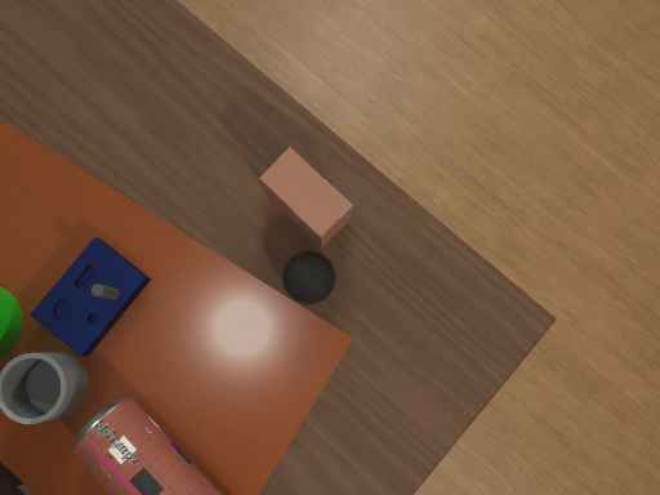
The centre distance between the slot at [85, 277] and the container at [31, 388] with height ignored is 3.3 in.
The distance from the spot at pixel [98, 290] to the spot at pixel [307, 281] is 5.7 in.
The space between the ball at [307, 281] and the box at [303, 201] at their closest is 0.3 in.
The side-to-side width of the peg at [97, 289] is 0.3 in.
